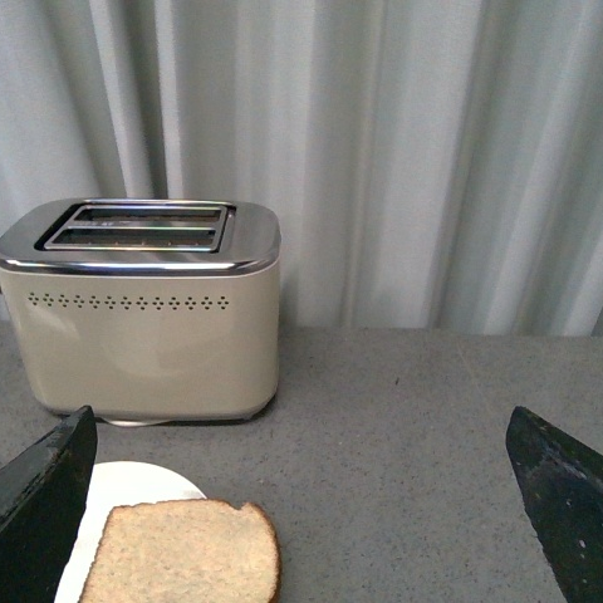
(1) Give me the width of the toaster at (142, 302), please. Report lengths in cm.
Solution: 23.6 cm
